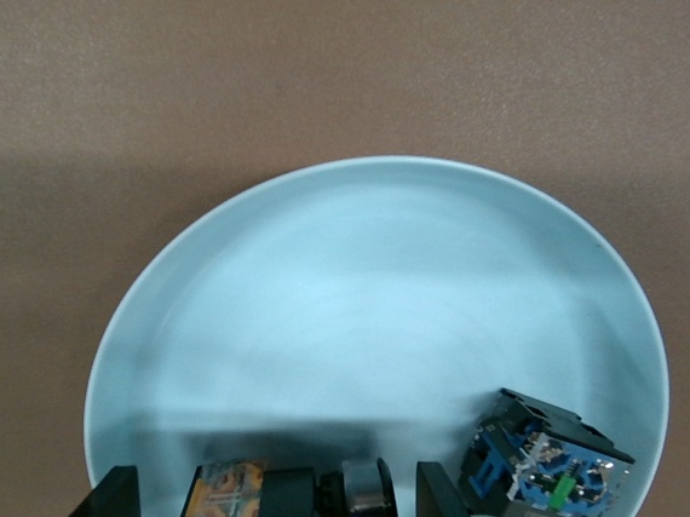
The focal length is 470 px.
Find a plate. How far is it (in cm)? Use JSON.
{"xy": [345, 314], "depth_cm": 15.4}
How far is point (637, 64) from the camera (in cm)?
13.7
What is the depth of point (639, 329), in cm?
14.2
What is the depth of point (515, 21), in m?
0.132
